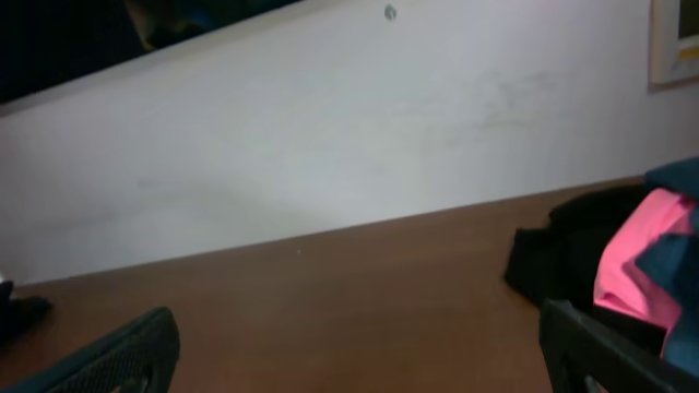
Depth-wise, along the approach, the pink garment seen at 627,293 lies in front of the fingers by 15.9 centimetres.
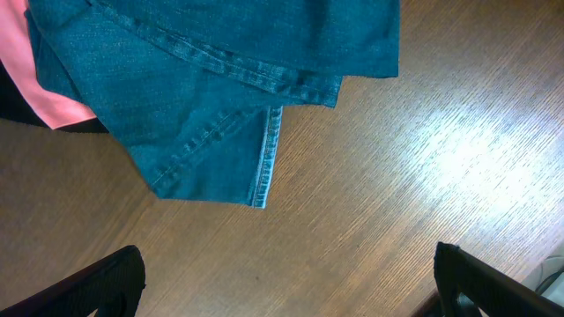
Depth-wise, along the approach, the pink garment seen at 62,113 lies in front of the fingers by 15.8 centimetres.
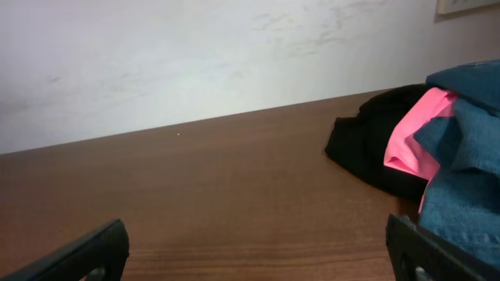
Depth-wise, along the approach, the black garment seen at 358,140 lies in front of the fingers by 26.7 centimetres.
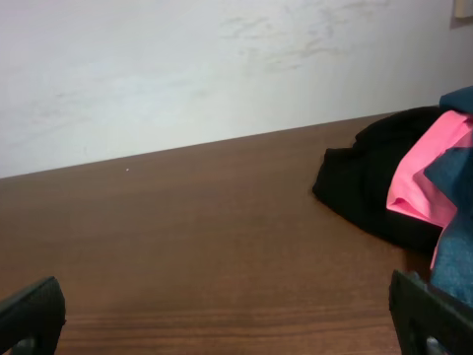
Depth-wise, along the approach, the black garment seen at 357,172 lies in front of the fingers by 27.2 centimetres.
